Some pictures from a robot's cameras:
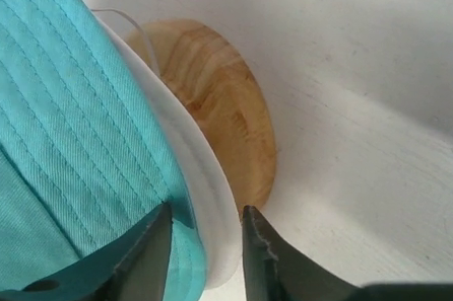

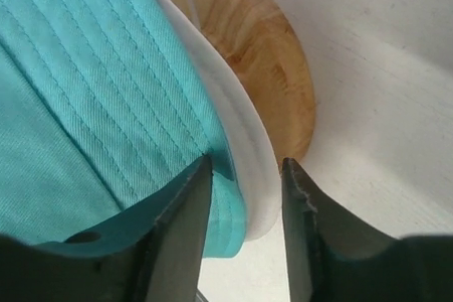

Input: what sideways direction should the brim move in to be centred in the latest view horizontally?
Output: Right.
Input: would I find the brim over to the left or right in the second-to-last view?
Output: Left.
